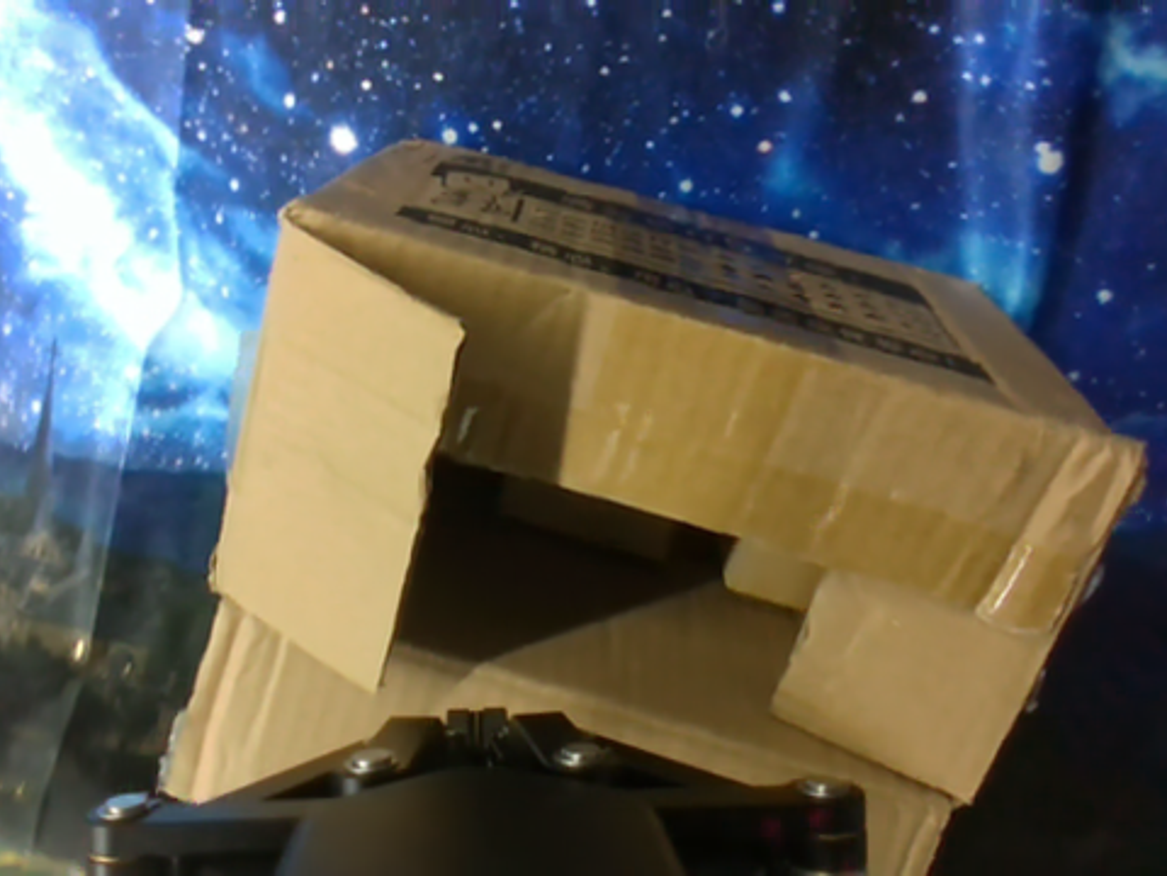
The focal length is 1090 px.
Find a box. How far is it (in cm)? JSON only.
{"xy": [555, 332], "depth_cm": 25.6}
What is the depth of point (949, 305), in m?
0.334
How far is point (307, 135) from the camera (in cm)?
38.3
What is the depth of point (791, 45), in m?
0.356
